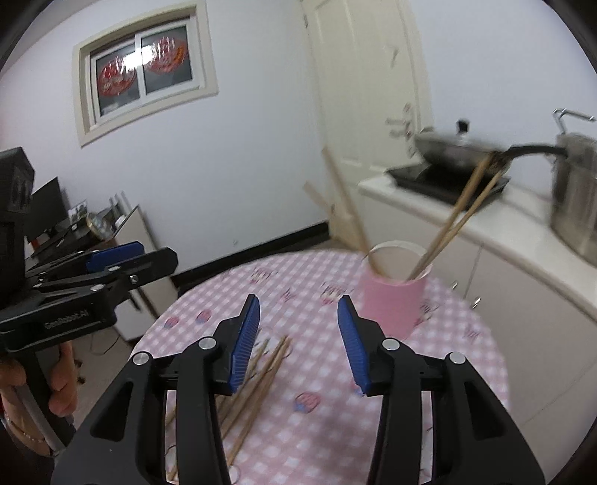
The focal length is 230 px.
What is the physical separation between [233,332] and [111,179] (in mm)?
1620

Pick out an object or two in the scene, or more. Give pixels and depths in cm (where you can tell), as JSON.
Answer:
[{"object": "white counter", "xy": [504, 231]}, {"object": "pink cup", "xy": [392, 302], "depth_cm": 22.6}, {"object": "round table", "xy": [479, 354], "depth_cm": 20.2}]

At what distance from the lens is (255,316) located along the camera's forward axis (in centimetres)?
10.8

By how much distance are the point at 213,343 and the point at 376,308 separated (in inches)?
8.27

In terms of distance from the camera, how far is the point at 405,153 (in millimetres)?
941

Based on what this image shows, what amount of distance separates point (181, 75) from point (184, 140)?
488mm

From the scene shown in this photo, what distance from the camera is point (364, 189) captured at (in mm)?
607

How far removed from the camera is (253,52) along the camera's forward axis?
1.14 meters

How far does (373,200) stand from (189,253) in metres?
1.39

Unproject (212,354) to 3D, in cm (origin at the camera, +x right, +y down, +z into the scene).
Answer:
(-3.0, 4.0, 7.2)

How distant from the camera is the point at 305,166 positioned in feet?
5.39

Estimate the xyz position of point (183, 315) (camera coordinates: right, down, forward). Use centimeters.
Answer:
(-20.1, 12.8, 36.0)

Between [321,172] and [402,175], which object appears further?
[321,172]

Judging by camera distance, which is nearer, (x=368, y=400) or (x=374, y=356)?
(x=374, y=356)

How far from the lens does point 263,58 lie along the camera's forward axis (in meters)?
1.17

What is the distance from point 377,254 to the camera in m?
0.27

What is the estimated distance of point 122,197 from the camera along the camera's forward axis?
3.902 feet

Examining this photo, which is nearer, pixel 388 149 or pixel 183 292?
pixel 388 149
